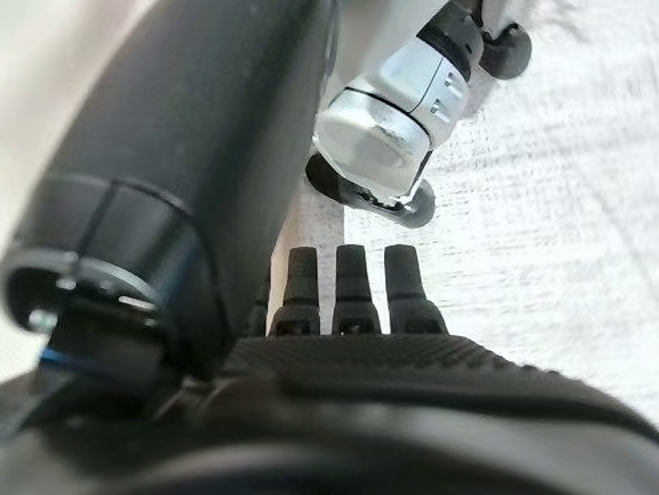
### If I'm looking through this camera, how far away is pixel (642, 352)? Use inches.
~21.1 in

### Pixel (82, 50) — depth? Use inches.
~11.5 in

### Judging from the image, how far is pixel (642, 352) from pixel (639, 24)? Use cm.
~43.0 cm

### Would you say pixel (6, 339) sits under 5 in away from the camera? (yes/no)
No

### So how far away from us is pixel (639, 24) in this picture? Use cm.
~56.9 cm

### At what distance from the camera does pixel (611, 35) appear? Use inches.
~22.6 in

